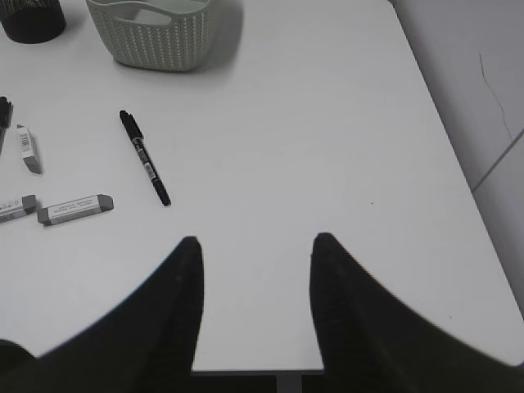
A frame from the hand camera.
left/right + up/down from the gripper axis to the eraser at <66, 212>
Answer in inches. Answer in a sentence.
The alignment correction needed for the eraser at <66, 212> in the end effector's frame is 6.8 inches to the left and 4.2 inches down.

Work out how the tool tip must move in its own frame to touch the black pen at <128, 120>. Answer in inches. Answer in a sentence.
Move 5.5 inches to the left, 2.0 inches down and 13.5 inches forward.

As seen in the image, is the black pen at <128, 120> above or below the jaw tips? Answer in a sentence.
The black pen at <128, 120> appears above the jaw tips in the image.

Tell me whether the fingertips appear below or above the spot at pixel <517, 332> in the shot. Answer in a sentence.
The fingertips appear above the spot at pixel <517, 332> in the shot.

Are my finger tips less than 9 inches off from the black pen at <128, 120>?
no

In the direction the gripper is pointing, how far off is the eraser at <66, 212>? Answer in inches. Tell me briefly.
The eraser at <66, 212>: 9.2 inches.

